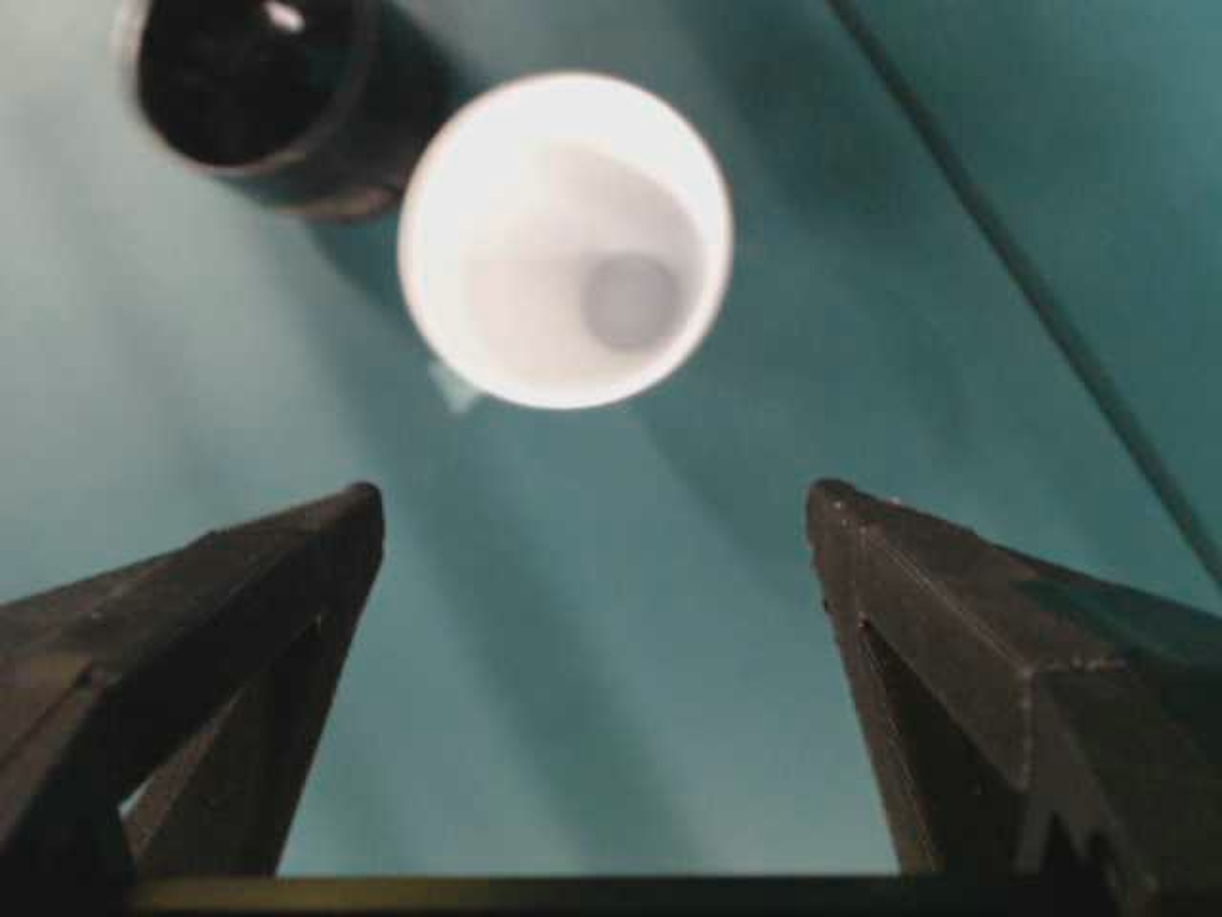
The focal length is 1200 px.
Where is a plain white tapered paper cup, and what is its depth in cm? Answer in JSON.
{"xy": [564, 241], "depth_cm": 33.3}
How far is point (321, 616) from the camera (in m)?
0.106
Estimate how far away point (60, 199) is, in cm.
39.0
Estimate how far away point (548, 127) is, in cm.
29.9
